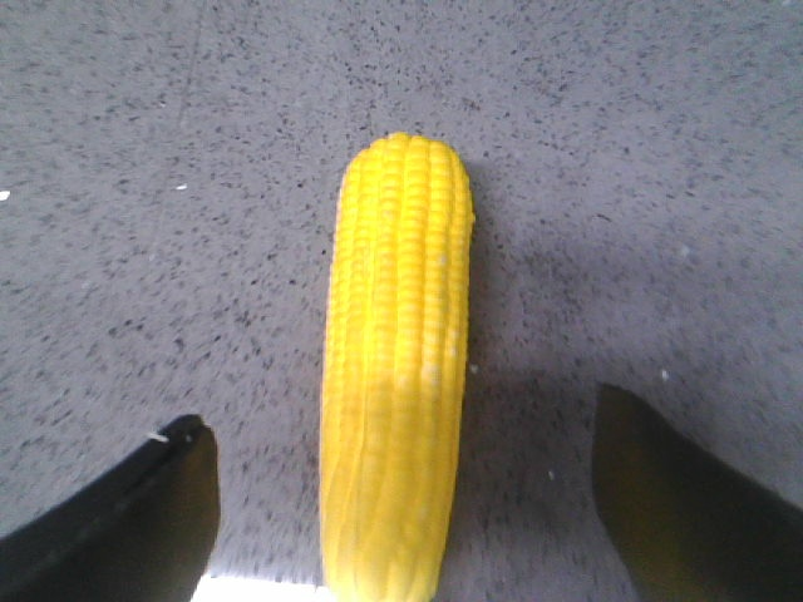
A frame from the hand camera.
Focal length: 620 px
Lining my fingers up with the corn takes a sideways move of 0.4 cm left.
Looking down the gripper's axis, the fingertips are behind the corn by 8.7 cm.
